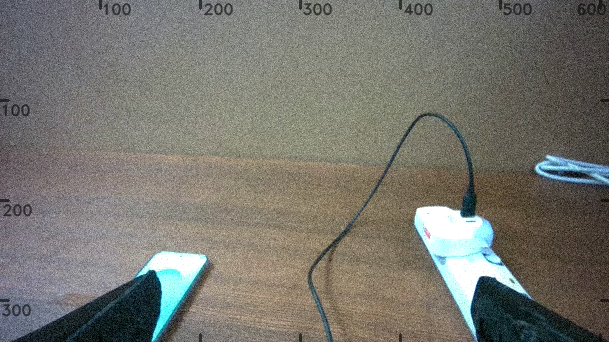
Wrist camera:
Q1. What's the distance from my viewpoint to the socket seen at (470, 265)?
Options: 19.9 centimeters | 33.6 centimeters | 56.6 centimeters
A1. 33.6 centimeters

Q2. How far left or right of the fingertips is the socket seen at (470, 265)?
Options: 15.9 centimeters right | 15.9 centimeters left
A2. 15.9 centimeters right

